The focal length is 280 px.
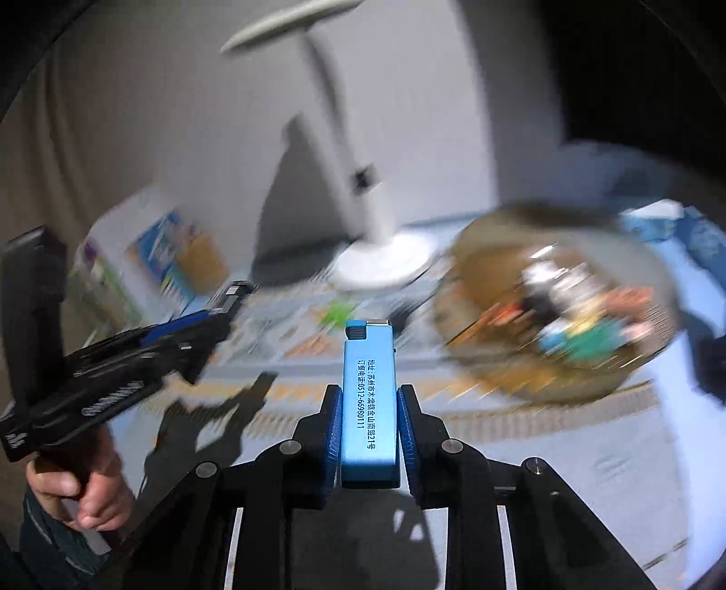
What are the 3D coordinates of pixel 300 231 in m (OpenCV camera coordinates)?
(-0.129, -0.178, 0.526)

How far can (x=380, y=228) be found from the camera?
413mm

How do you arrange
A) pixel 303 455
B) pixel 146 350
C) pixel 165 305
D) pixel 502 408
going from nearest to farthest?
pixel 303 455 < pixel 146 350 < pixel 502 408 < pixel 165 305

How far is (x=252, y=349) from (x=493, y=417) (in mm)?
311

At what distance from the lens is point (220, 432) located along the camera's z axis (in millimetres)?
271

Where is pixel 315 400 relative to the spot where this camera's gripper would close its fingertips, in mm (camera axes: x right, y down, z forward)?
(-52, 44, 144)

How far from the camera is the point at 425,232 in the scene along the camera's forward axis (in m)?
0.460

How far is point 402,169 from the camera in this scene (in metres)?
0.411

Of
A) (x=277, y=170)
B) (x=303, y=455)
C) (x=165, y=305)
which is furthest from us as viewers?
(x=165, y=305)

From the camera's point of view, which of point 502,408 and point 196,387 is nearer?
point 502,408

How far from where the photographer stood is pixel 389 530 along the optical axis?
16.3cm

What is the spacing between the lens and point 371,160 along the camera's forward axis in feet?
1.340

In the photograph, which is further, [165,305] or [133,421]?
[165,305]

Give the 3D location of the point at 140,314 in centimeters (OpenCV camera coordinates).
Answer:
(-48.9, -1.5, 46.6)

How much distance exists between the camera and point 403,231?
0.457 m

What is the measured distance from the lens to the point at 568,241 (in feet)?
0.980

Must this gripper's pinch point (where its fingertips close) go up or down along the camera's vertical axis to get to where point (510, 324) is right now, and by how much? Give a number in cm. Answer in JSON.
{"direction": "up", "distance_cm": 3.4}

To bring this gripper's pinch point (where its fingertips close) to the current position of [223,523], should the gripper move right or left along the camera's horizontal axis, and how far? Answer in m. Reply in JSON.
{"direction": "left", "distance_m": 0.040}

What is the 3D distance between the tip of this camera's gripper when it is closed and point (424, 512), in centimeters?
11.7

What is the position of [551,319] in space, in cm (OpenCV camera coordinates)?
(16.7, -0.2, 21.1)

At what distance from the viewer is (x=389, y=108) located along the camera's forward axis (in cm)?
34.0

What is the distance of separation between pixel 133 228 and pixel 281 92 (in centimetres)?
42.5

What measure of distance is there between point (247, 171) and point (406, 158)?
0.969ft

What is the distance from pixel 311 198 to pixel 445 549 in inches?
20.92

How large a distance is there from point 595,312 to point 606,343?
62 millimetres

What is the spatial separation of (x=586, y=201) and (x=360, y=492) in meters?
0.569

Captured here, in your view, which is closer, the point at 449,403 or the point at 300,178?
the point at 449,403
